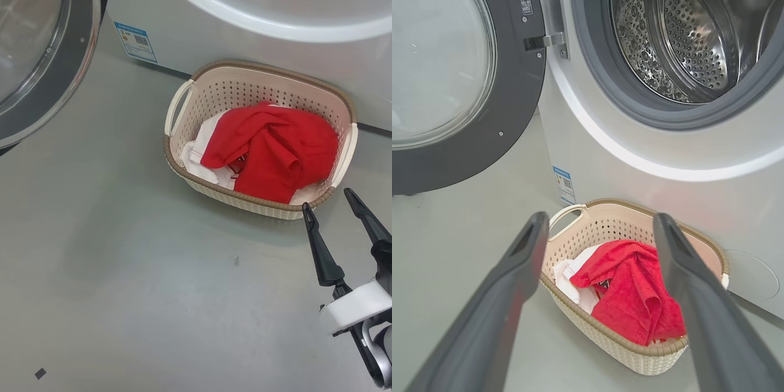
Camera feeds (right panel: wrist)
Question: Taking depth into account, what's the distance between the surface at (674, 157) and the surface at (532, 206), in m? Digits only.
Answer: 0.501

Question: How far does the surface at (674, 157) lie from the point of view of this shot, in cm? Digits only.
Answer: 44.5

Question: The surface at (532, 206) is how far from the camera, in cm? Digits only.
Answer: 82.5

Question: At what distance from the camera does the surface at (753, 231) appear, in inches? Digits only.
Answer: 15.7

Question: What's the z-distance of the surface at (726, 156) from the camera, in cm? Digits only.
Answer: 38.9

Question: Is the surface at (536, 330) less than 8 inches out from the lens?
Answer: No.

